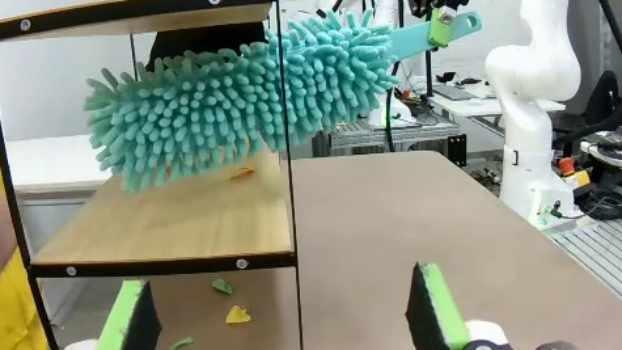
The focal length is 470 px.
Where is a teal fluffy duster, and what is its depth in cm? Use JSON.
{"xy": [198, 114], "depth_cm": 35.5}
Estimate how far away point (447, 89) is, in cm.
253.6
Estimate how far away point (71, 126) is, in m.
2.50
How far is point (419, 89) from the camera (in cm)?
259.0
